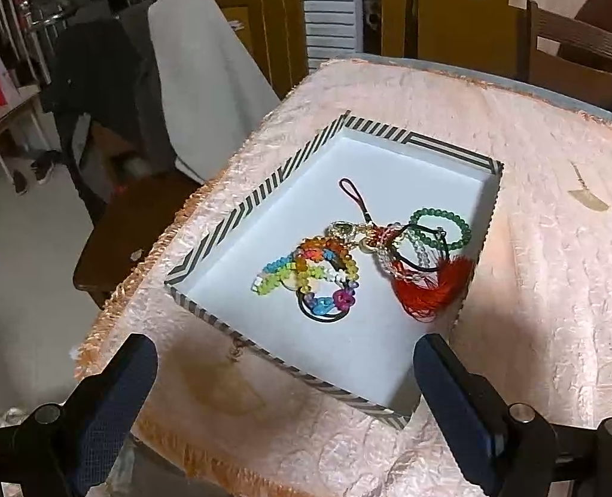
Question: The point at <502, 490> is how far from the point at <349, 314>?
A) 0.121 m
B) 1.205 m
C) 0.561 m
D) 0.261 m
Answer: D) 0.261 m

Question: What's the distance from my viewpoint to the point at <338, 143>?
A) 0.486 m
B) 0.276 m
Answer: A) 0.486 m

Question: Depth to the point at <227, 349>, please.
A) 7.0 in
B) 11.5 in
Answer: B) 11.5 in

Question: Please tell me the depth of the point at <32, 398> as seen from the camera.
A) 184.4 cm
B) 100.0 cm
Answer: B) 100.0 cm

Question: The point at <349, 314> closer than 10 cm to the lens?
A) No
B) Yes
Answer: A) No

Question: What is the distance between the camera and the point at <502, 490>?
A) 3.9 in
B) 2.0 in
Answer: B) 2.0 in

